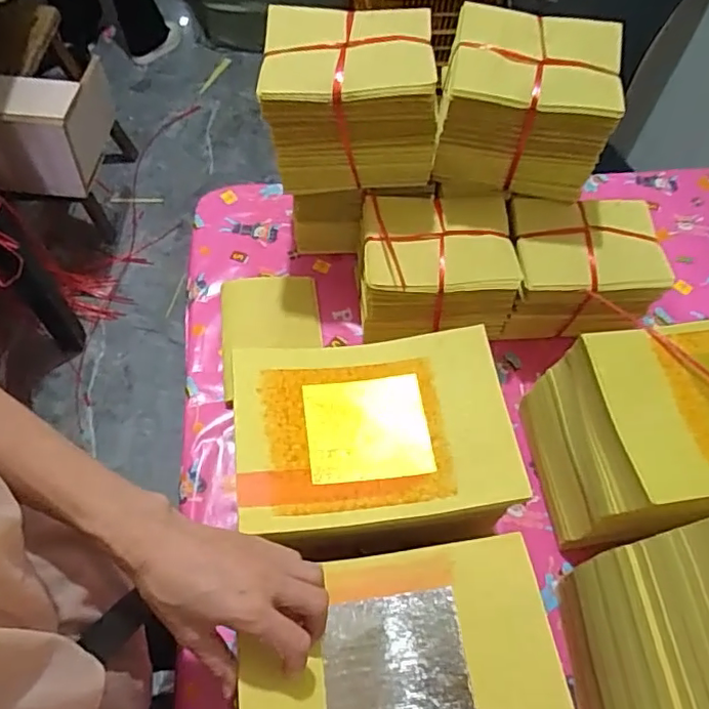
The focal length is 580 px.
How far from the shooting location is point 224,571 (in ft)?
1.22

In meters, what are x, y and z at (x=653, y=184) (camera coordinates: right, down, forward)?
(0.432, -0.245, 0.836)

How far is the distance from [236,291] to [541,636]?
49.0 centimetres

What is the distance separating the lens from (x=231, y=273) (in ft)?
2.42

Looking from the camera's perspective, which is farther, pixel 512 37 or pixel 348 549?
pixel 512 37

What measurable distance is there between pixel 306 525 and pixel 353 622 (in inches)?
3.23

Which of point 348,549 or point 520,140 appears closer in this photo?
point 348,549

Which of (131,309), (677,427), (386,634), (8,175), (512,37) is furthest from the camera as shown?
(131,309)

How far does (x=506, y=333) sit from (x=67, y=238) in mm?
1420

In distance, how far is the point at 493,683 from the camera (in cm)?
41.7

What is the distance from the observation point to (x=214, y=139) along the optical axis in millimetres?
1888

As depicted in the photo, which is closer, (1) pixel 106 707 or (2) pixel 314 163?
(1) pixel 106 707

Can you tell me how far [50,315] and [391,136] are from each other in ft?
3.87

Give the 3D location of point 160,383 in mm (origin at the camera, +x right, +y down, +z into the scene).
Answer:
(-483, 73, 1439)

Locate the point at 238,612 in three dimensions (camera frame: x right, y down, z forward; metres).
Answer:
(-0.073, 0.161, 0.362)

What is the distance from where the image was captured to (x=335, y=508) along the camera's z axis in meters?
0.45

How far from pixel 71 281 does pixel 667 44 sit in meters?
1.57

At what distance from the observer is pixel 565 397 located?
22.33 inches

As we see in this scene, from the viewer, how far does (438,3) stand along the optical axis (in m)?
1.62

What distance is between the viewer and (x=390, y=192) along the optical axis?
25.18 inches

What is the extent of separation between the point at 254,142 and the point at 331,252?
52.48 inches

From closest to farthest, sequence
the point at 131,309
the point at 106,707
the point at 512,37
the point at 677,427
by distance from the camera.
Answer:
the point at 106,707, the point at 677,427, the point at 512,37, the point at 131,309

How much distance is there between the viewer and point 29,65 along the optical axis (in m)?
1.39
